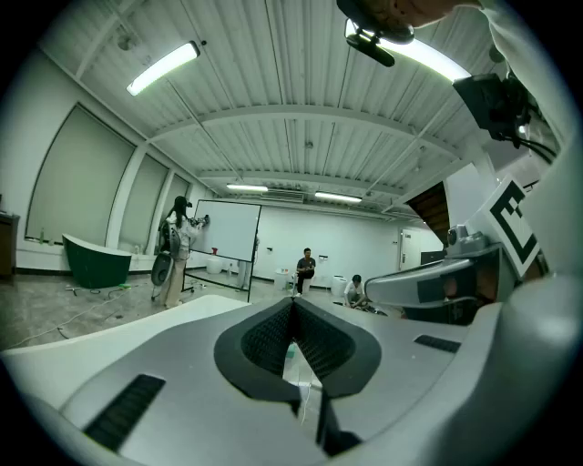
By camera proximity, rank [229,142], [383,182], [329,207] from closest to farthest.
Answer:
1. [229,142]
2. [383,182]
3. [329,207]

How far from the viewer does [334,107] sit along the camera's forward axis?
177.2 cm

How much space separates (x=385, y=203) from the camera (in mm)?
4804

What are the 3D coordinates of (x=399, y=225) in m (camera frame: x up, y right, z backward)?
(0.284, 4.969, -5.581)

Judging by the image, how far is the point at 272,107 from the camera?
1800 mm

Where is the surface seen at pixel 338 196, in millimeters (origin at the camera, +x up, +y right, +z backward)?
(1116, 1400, -4173)

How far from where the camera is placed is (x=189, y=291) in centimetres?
252.9

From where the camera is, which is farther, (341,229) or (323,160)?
(341,229)

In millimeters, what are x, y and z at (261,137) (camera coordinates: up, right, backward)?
(2013, -693, -2587)

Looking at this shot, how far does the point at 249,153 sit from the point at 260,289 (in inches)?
150.91

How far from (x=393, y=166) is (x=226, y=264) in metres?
6.38

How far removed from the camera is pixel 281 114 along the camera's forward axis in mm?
1816

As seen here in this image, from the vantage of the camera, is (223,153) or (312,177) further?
(312,177)

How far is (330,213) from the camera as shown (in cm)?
554.1

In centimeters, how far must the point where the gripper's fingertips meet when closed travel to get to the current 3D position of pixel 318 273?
546.9

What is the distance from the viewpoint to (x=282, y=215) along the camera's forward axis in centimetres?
545.9

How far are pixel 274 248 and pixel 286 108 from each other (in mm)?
4435

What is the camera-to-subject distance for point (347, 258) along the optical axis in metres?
5.36

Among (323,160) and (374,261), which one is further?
(374,261)

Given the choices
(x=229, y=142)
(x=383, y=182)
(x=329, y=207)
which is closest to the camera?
(x=229, y=142)

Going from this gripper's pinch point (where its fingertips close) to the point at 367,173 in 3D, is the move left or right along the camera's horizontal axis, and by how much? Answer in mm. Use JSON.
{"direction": "right", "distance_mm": 2076}

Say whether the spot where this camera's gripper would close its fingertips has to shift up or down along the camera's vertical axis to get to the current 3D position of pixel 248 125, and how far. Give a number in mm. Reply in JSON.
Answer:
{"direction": "up", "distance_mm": 2144}

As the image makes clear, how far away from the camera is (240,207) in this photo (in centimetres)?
246.6

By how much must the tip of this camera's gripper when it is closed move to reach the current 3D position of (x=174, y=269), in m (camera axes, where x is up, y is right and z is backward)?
(-0.560, -1.902, -1.623)

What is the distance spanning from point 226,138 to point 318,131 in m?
2.02

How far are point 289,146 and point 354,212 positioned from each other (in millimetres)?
3667

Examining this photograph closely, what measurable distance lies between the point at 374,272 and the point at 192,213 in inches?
299.85
